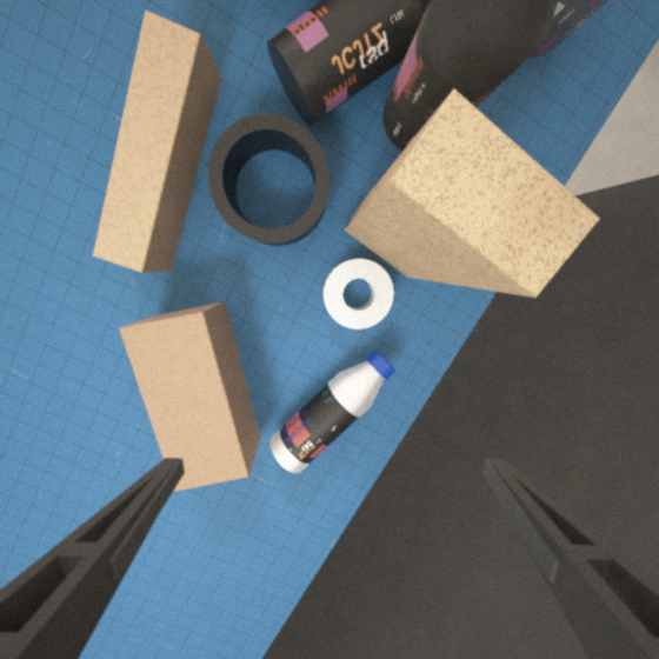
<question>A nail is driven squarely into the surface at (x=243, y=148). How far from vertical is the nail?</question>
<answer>90 deg</answer>
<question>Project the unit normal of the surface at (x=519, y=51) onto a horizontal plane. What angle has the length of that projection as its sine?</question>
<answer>64 deg</answer>
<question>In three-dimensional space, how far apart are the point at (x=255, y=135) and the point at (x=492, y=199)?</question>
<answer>21 cm</answer>
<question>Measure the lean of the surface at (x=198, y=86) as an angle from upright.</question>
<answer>0 deg</answer>
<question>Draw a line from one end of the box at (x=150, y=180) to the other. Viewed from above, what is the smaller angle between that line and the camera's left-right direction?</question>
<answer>70 deg</answer>
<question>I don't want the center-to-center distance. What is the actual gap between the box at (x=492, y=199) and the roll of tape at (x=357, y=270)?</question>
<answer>1 cm</answer>
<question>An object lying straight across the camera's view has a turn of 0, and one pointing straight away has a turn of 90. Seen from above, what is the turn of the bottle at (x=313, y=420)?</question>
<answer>45 deg</answer>
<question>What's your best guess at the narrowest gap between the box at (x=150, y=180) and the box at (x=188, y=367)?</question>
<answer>4 cm</answer>
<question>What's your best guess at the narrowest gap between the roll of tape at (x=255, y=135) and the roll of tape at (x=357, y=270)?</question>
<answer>4 cm</answer>
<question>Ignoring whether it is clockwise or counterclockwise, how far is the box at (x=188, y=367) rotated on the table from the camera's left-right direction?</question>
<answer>79 deg</answer>
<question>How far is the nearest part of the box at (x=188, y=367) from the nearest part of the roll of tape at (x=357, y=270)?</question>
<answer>10 cm</answer>
